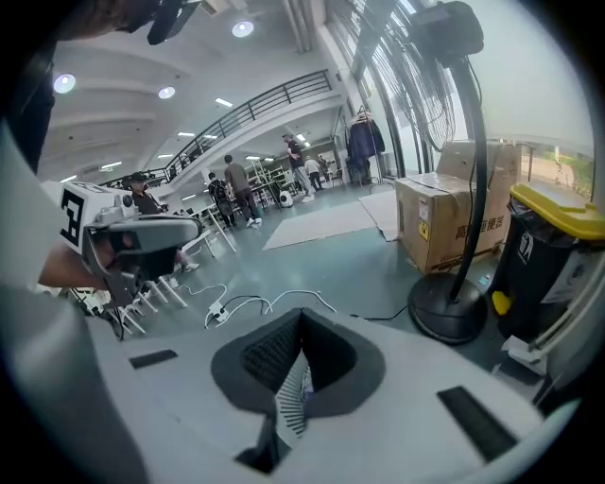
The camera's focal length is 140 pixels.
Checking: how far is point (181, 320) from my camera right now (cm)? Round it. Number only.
89
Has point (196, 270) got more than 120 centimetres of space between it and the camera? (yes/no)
yes
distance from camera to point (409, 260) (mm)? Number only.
795
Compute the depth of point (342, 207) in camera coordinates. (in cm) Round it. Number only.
214
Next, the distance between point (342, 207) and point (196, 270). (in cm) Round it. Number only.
240
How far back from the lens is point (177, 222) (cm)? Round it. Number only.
13
